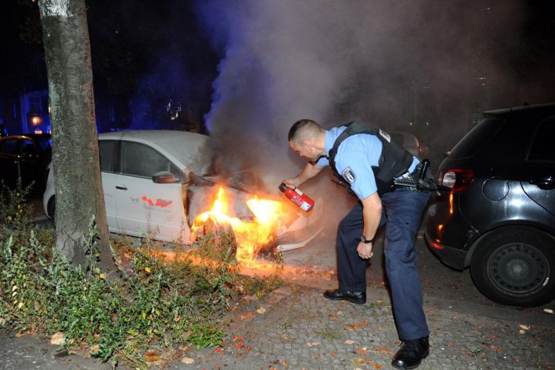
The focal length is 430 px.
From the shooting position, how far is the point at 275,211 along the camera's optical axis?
5.05 meters

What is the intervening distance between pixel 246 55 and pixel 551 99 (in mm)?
10400

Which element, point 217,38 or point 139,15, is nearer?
point 217,38

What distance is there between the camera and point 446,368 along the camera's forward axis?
3.03 metres

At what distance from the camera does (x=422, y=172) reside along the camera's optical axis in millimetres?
3473

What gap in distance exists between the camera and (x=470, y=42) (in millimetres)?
11984

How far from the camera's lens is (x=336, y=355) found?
10.4 feet

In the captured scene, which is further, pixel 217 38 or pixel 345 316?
pixel 217 38

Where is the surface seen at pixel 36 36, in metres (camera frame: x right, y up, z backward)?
(-4.79, 2.96, -8.49)

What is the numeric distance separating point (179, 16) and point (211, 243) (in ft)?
33.3

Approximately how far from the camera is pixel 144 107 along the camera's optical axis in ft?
67.0

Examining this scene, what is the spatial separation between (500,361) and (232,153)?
4061 millimetres

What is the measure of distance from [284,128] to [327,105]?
1.38m

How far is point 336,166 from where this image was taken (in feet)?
10.7

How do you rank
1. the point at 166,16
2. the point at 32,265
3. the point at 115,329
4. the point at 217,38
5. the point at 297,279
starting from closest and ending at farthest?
1. the point at 115,329
2. the point at 32,265
3. the point at 297,279
4. the point at 217,38
5. the point at 166,16

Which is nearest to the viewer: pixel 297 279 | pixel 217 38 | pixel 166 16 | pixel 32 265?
pixel 32 265

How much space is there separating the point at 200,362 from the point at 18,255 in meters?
2.13

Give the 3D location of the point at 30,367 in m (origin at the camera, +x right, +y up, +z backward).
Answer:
(-1.74, -1.29, -3.01)

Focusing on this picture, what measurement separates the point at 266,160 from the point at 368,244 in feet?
10.6

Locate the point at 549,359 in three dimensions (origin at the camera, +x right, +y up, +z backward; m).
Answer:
(1.98, -1.27, -3.12)

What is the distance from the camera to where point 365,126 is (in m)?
3.39

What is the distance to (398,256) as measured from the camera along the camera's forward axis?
3.25 m

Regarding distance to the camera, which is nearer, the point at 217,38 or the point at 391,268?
the point at 391,268
